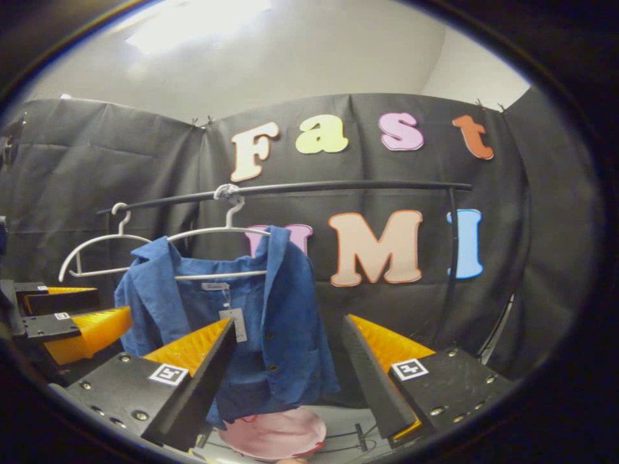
> Which sits closer to the camera, the spot at pixel <244, 363> or the spot at pixel <150, 170>, in this frame?
the spot at pixel <244, 363>
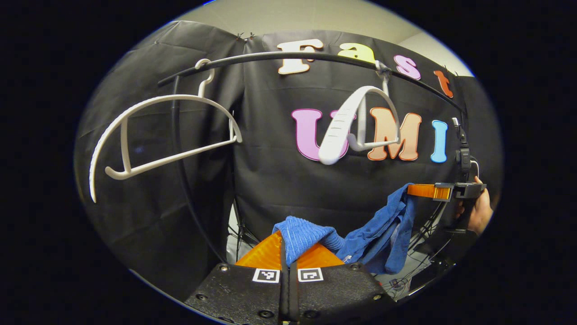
> Which sits closer to the camera, the spot at pixel <332, 77> or the spot at pixel <274, 260>, in this frame?
the spot at pixel <274, 260>
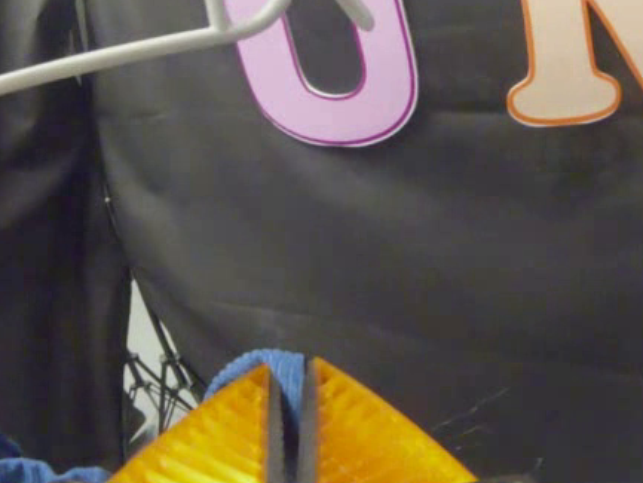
> Which sits closer to the camera, the spot at pixel <469, 31> or the spot at pixel <94, 214>, in this frame?
the spot at pixel <469, 31>
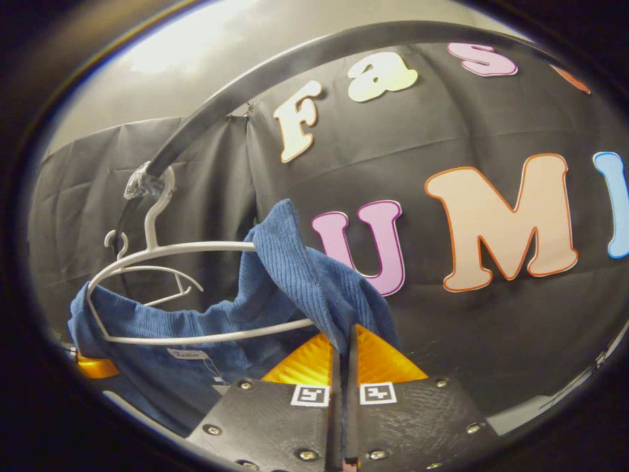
> Which sits closer to the camera, the spot at pixel <325, 141> or the spot at pixel <393, 119>, in this frame?
the spot at pixel <393, 119>
